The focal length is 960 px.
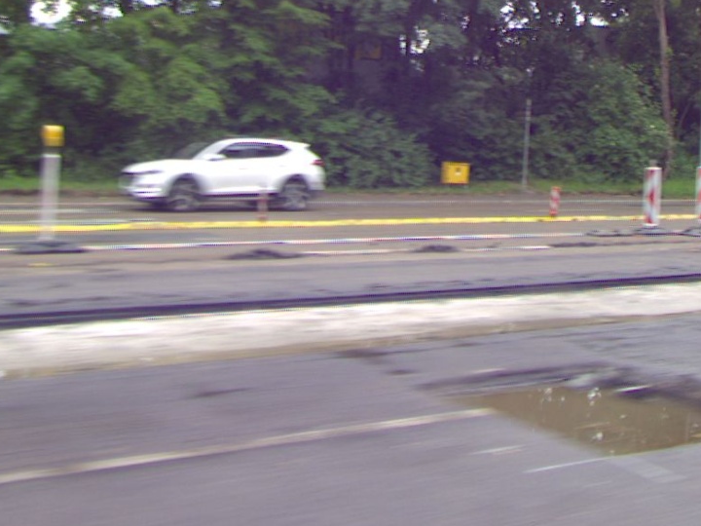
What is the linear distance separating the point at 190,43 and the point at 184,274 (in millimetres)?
16221

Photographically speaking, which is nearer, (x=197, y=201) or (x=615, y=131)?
(x=197, y=201)

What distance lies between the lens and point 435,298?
10.0m

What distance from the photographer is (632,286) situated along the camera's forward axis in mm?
11178

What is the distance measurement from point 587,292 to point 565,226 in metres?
7.30

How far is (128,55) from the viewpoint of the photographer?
24886mm

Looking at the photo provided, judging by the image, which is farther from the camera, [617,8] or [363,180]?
[617,8]

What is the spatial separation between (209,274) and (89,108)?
746 inches

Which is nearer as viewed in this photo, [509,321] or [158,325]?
[158,325]

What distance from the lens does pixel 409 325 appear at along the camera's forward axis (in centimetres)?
880

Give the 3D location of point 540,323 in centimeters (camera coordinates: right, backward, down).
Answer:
(176, -890, 53)

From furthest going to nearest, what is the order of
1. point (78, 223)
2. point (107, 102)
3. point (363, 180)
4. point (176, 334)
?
point (363, 180) > point (107, 102) > point (78, 223) > point (176, 334)

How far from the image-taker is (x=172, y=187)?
20925 millimetres

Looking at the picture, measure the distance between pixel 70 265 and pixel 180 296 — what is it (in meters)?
2.41

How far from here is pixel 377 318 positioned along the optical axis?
8935 millimetres

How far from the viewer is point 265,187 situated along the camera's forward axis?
21861 millimetres

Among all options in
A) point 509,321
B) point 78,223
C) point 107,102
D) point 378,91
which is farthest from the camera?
point 378,91

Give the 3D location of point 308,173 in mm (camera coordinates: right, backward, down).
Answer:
(-997, -22606, -2044)

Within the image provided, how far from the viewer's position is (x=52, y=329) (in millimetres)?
8010

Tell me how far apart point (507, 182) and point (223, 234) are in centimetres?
1664

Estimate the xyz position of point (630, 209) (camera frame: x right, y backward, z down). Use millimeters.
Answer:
(6644, -22554, -1216)

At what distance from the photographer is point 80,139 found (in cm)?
2669

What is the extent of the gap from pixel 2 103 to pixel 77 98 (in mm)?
3329
